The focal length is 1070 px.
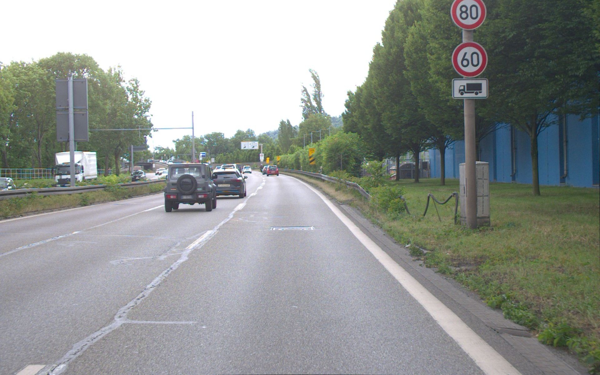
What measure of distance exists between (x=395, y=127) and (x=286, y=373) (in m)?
61.7

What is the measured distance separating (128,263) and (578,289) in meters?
7.82

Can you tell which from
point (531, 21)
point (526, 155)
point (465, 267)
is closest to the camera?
point (465, 267)

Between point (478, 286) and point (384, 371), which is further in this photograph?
point (478, 286)

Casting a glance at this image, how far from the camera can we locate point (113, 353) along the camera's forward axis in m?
8.90

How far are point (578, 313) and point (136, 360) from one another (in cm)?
441

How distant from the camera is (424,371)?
323 inches

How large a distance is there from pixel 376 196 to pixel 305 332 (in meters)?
26.7

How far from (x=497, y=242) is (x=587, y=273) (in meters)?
6.32

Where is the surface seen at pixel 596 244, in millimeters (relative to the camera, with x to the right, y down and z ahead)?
(5157, 1040, 18532)

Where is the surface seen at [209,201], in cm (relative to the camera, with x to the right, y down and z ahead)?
(-302, 61, 3640)

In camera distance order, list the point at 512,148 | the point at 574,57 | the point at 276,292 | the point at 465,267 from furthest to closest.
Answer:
the point at 512,148, the point at 574,57, the point at 465,267, the point at 276,292

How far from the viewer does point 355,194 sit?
44.7m

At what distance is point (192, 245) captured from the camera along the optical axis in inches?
841

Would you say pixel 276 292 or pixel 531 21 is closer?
pixel 276 292

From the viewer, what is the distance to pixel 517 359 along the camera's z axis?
878cm

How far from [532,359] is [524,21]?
67.3 ft

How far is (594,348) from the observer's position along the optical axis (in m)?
8.79

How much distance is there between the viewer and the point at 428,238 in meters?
21.8

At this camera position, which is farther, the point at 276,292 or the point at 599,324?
the point at 276,292

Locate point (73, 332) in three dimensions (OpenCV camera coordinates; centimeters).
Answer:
(-208, 137, 991)

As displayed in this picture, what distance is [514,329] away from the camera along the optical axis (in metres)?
10.5

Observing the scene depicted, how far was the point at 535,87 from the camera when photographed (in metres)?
32.5
